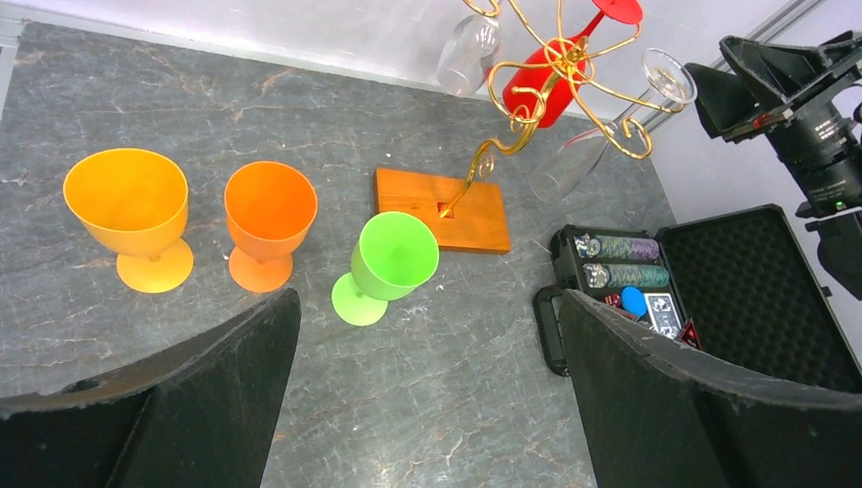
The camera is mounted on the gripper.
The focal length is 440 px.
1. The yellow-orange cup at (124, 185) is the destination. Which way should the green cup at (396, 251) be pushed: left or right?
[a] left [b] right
a
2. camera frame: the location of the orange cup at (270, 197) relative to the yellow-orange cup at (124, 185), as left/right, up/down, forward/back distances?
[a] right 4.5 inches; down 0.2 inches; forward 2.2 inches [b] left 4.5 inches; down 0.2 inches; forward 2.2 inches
a
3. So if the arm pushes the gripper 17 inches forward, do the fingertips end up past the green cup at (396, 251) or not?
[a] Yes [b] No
a
